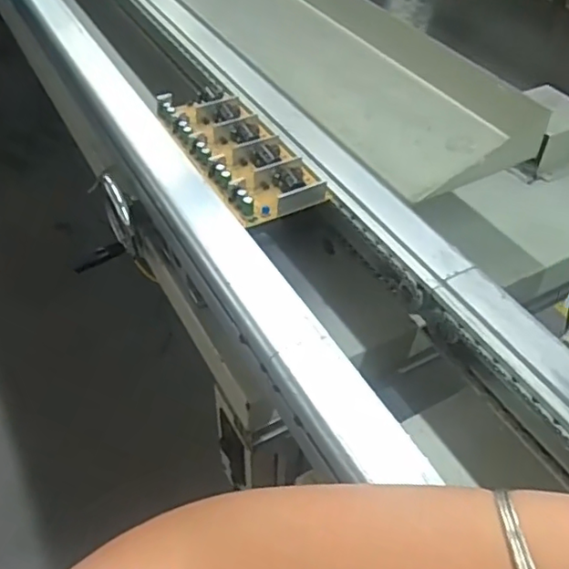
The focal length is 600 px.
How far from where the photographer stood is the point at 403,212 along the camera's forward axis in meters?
0.530

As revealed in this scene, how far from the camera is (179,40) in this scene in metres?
0.775

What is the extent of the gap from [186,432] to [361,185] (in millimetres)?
957

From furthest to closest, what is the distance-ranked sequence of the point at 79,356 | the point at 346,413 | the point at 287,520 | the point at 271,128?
the point at 79,356
the point at 271,128
the point at 346,413
the point at 287,520

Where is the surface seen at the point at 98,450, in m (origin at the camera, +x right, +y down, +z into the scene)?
(-0.391, 0.351, 1.272)

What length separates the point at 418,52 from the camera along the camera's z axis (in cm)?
76.8

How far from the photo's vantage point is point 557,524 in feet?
0.899

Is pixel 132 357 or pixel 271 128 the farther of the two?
pixel 132 357

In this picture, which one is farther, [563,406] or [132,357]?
[132,357]

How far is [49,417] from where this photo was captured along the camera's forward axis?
1.218 metres

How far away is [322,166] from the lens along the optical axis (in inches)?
22.82

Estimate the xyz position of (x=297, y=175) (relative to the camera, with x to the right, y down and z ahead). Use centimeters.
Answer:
(1.2, -10.2, 56.4)

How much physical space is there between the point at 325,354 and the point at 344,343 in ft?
0.509

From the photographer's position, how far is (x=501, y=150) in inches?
21.79

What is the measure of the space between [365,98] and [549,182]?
284 millimetres

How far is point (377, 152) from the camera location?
58.8cm

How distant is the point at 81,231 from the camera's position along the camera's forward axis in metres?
1.536

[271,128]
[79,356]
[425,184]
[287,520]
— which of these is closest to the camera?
[287,520]

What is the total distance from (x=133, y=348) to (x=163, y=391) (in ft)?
0.402

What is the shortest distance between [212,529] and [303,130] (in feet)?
1.431

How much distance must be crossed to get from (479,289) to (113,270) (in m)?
0.957

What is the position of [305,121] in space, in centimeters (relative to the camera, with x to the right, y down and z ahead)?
(2.3, -17.1, 63.4)

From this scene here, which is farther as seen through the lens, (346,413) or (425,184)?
(425,184)
